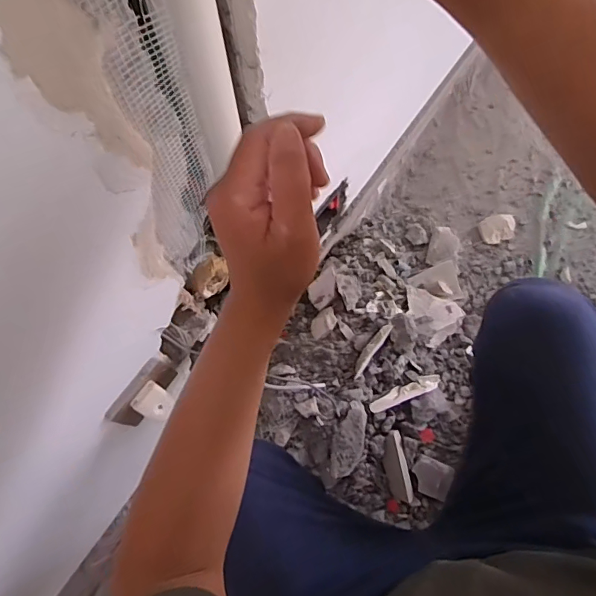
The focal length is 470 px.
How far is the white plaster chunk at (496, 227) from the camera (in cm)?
101.5
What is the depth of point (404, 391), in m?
0.855
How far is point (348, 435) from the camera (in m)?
0.807
